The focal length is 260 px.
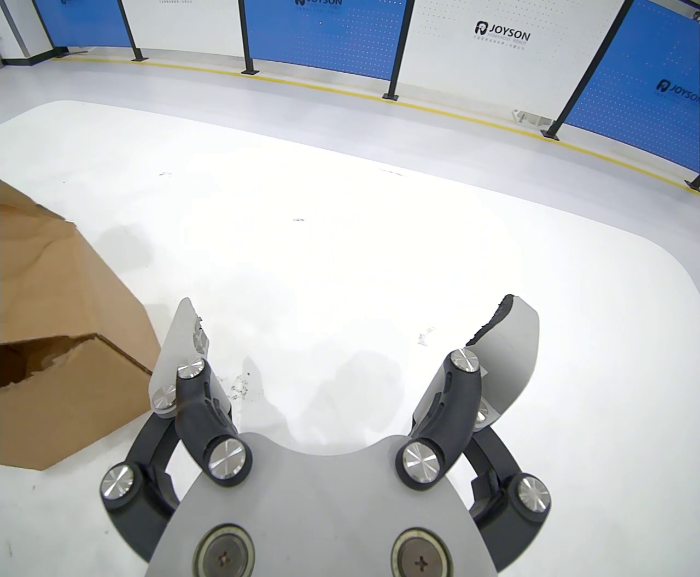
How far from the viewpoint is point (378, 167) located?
0.331m

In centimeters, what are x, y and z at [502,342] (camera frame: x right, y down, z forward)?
(4.8, 1.6, 7.2)

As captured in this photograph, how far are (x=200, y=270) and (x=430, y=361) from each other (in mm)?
192

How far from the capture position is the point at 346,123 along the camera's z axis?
1848 mm

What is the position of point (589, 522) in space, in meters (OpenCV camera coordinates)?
(0.147, 0.133, 0.128)

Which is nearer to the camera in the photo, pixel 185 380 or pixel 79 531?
pixel 185 380

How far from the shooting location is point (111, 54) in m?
2.741

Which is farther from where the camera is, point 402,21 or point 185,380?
point 402,21

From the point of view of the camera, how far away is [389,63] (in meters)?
2.013

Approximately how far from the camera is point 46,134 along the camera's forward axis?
35.2 centimetres

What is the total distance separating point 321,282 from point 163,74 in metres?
3.347

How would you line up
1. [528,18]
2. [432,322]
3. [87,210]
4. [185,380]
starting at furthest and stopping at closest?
[528,18] → [87,210] → [432,322] → [185,380]

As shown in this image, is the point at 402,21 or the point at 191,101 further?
the point at 191,101

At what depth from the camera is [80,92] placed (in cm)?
212.2

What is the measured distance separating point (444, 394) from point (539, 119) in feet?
9.413

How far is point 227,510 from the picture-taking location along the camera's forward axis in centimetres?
5.2

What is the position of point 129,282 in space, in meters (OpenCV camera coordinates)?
(-0.160, -0.003, 0.210)

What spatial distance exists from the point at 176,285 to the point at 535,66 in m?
2.692

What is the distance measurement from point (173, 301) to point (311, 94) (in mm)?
2531

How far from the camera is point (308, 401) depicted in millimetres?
164

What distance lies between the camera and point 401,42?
1.883 meters

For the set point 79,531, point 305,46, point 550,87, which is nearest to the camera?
point 79,531

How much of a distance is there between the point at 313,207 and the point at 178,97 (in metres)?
2.572
